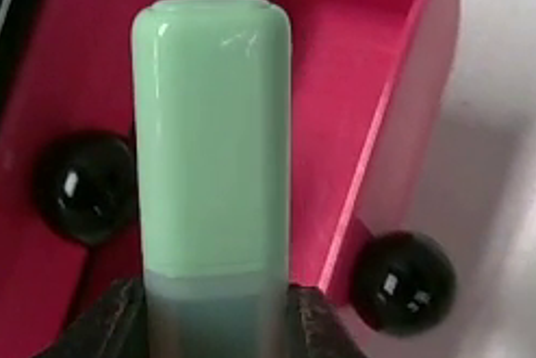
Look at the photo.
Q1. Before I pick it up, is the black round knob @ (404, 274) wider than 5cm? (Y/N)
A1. N.

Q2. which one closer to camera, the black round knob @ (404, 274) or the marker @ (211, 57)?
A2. marker

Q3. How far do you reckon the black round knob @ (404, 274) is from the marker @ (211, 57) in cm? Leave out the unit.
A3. 12.6

